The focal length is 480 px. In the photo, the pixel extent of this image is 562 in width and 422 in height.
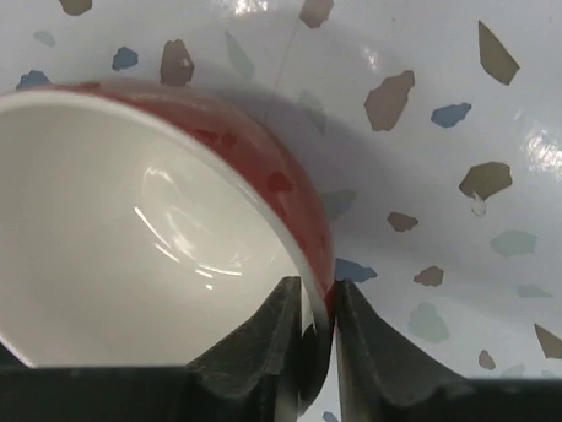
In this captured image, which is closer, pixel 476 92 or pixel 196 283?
pixel 476 92

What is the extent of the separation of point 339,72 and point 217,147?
5.6 cm

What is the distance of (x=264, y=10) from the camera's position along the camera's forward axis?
0.481 feet

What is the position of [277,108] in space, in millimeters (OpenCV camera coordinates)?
(-1, -33, 160)

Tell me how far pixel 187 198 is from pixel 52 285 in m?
0.054

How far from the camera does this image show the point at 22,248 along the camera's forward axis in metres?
0.160

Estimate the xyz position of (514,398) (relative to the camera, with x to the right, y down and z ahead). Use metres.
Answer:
(0.016, 0.013, 0.031)

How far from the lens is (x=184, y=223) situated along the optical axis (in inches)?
7.24

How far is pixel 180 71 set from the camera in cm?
16.6

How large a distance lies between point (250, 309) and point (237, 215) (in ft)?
0.120

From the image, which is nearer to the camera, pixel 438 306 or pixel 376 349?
pixel 376 349

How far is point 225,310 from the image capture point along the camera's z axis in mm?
185

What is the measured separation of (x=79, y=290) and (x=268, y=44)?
0.105 meters

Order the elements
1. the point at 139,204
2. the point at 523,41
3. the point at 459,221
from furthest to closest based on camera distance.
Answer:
the point at 139,204
the point at 459,221
the point at 523,41

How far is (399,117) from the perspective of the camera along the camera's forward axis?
0.147m

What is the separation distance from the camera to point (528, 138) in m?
0.137

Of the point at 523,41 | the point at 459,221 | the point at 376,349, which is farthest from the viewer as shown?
the point at 459,221

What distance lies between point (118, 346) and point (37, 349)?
2.6 cm

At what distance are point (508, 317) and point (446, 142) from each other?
71 millimetres

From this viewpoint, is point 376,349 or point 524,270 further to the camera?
point 524,270

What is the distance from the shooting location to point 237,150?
117 mm

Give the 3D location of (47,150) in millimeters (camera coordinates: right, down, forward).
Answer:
(-69, -18, 149)

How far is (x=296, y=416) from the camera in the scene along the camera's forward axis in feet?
0.383
